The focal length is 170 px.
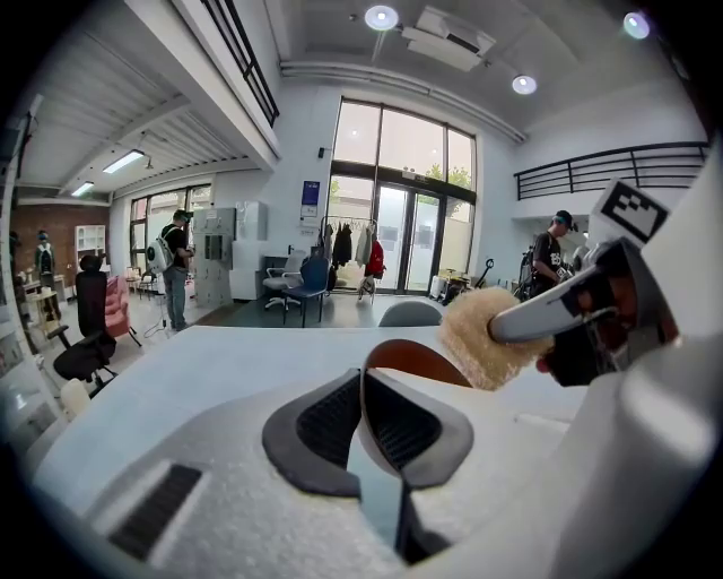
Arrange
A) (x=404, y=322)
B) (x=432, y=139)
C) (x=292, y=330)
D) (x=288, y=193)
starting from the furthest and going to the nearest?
1. (x=432, y=139)
2. (x=288, y=193)
3. (x=404, y=322)
4. (x=292, y=330)

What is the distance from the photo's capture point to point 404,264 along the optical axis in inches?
146.40

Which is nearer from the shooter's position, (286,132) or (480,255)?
(286,132)

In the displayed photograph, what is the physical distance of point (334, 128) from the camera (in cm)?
267.6

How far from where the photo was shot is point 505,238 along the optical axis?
3.576 meters

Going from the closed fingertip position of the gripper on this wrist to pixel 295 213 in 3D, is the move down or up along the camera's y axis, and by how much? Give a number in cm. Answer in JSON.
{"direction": "up", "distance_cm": 136.4}

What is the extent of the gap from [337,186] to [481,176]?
3.536 m

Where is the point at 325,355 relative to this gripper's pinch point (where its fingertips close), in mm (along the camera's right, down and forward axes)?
(-92, 113, 267)

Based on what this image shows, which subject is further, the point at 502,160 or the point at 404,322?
the point at 502,160

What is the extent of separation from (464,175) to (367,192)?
2.651 meters

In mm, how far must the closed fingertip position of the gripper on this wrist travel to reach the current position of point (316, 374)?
258

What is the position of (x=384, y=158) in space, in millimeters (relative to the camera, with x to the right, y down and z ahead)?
(489, -2697, 3165)

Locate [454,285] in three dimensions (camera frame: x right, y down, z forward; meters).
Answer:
(1.957, 0.024, 3.339)

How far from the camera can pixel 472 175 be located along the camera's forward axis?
11.530 feet

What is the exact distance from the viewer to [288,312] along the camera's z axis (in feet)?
7.386

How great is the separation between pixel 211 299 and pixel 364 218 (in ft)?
10.653

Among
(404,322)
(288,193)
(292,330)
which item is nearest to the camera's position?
(292,330)

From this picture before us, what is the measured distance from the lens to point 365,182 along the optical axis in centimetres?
319.7

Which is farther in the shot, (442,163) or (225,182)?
(442,163)

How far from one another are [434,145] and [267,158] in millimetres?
3701

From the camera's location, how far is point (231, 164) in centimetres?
238.0

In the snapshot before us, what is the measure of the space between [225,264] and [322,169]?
8.012 feet

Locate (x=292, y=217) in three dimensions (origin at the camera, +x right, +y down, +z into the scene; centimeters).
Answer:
(-128.3, -122.8, 289.3)

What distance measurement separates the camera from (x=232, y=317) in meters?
2.025

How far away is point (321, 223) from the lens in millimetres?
2999

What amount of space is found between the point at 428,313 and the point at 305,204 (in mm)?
3048

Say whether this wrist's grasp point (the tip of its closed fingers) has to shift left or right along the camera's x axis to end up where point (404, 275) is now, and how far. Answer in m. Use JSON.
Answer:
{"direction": "right", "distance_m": 0.963}
